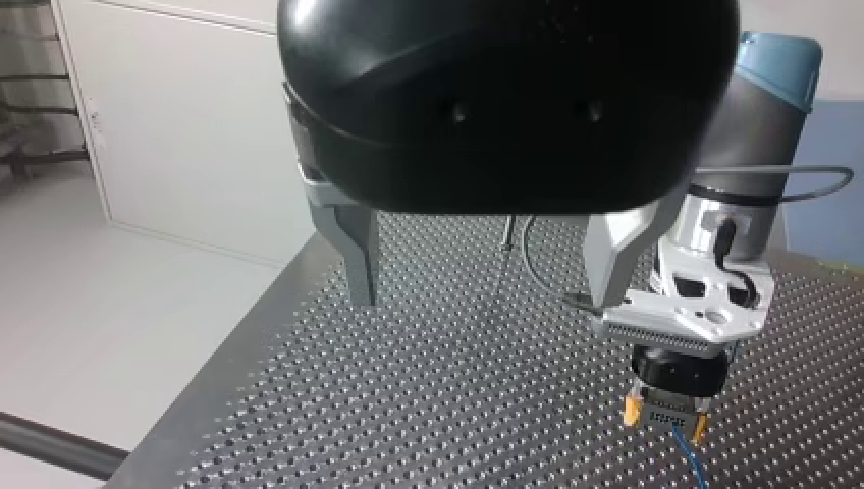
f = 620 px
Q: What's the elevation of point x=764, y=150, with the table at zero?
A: 313 millimeters.
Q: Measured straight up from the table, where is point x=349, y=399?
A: 0 millimeters.
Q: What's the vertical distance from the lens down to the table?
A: 471 millimeters.
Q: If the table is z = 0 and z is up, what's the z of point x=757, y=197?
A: 283 millimeters.
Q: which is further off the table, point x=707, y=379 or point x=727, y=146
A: Point x=727, y=146.
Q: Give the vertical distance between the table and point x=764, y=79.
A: 353 millimeters.
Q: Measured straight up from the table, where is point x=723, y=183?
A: 287 millimeters.
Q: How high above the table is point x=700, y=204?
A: 269 millimeters.
